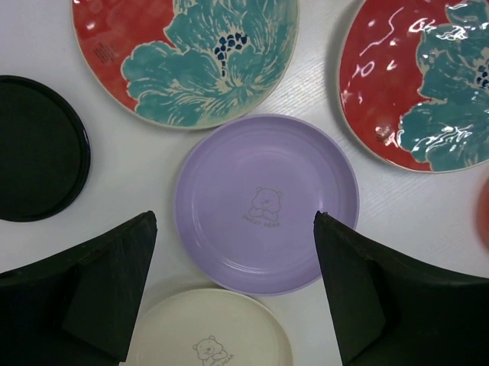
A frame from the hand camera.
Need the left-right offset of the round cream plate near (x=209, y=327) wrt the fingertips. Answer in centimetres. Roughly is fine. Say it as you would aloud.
Left four centimetres.
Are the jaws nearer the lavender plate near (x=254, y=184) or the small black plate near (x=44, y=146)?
The lavender plate.
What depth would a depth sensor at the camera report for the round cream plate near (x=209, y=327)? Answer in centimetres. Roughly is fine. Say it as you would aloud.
Thirty-six centimetres.
